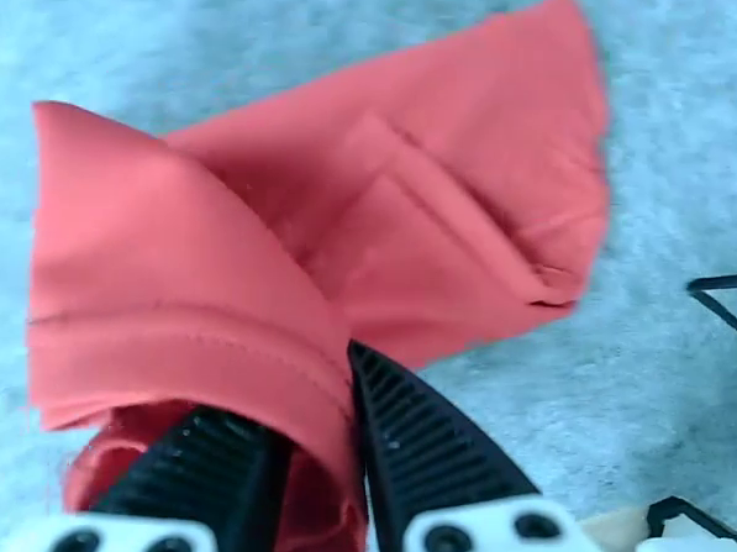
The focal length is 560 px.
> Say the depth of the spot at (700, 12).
roughly 212 mm
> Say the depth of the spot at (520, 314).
roughly 233 mm
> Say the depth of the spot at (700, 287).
roughly 240 mm
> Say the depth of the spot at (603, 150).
roughly 223 mm
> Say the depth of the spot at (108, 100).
roughly 205 mm
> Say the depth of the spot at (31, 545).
roughly 71 mm
